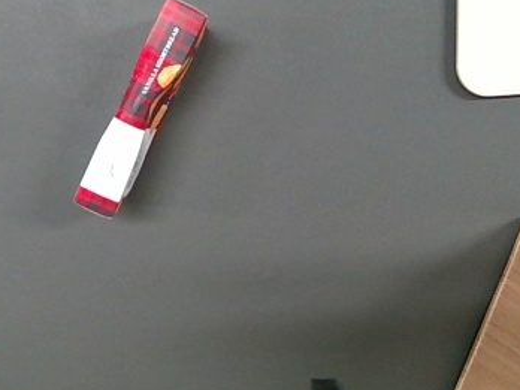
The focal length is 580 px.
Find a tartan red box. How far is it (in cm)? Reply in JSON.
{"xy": [177, 33], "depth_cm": 51.8}
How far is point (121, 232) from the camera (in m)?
0.656
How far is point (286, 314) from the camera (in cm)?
67.1
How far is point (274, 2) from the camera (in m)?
0.611
